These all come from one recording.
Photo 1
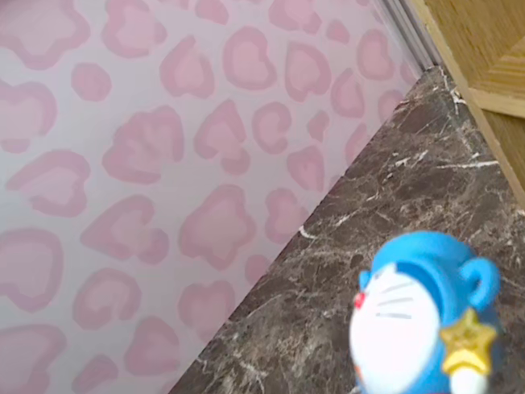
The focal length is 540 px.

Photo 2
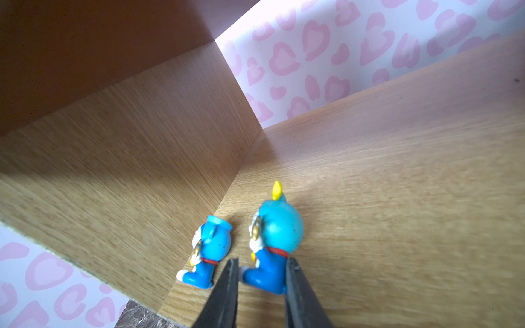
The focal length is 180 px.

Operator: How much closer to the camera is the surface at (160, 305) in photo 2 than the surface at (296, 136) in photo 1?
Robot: 55.9 centimeters
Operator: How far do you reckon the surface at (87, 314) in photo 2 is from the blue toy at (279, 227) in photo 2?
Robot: 58.1 centimeters
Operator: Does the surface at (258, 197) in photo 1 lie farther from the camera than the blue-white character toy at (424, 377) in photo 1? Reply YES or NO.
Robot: YES
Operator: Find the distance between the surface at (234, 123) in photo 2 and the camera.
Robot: 26.3 centimeters
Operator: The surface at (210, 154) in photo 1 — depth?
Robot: 65.2 centimeters
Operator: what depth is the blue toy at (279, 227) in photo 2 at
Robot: 10.3 centimeters
